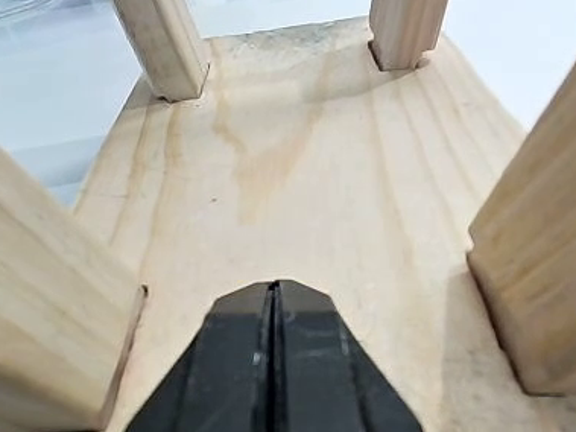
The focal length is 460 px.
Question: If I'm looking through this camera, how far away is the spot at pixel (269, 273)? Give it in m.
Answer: about 0.11 meters

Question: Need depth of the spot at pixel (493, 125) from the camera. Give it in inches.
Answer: about 6 inches

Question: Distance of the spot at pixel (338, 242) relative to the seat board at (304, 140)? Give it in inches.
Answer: about 2 inches

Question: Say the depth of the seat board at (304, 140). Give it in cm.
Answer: about 15 centimeters

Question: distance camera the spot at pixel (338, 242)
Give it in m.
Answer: about 0.12 meters

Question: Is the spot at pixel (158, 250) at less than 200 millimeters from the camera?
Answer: yes

